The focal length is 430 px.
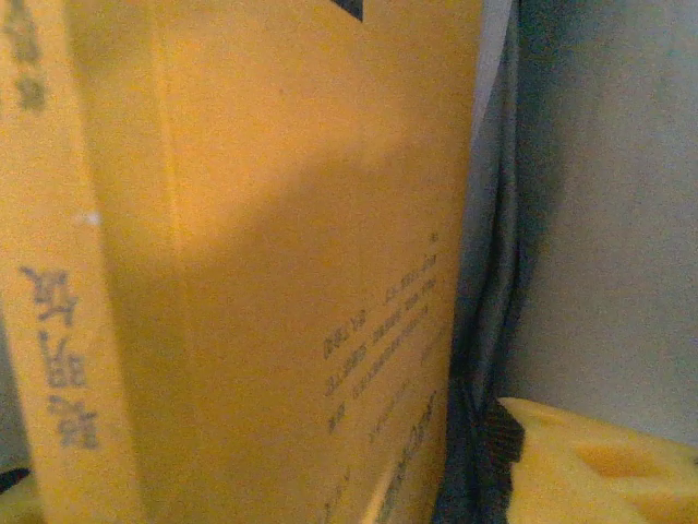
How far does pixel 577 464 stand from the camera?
6.4cm

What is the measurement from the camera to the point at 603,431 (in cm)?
7.2

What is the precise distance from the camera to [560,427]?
7.4 centimetres

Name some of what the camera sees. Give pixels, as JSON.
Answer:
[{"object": "yellow book", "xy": [273, 251]}]

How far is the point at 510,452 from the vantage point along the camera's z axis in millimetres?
78

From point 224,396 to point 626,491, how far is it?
0.181ft

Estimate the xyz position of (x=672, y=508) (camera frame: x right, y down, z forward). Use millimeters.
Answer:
(44, 33, 58)

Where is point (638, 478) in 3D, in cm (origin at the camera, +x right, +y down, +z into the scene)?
(4.0, 3.0, 5.9)

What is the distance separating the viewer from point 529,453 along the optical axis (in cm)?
7.0

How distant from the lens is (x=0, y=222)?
0.037 m

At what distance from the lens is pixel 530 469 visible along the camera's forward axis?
7.0cm

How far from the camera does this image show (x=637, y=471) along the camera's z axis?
0.065 meters
